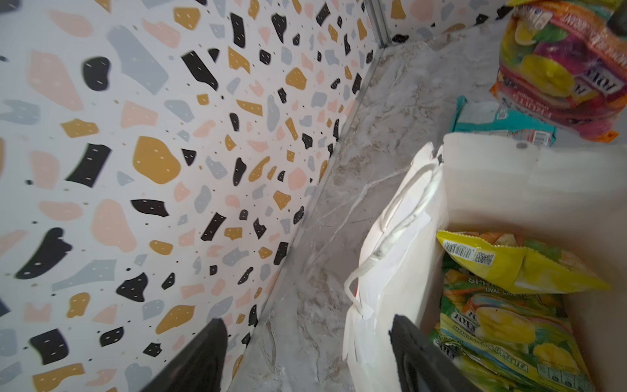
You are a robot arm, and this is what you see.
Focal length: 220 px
Prompt: How far in the gripper's pointing direction does the yellow packet near (525, 266) lie beyond the fingertips?
Response: 11.0 centimetres

Prompt: Estimate the left/right move needed to align the gripper with the yellow packet near (525, 266).
Response: right: 22.2 centimetres

